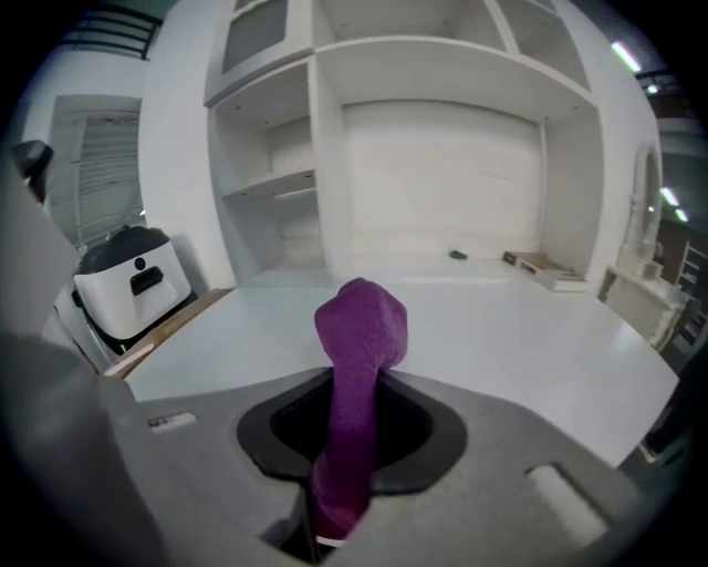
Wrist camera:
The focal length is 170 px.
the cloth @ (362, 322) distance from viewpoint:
10 centimeters
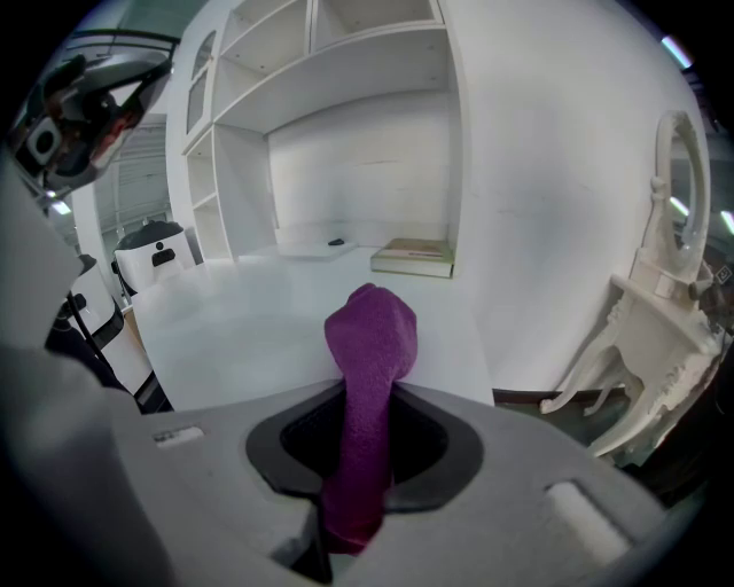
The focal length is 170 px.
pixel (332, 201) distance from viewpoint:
56 centimeters
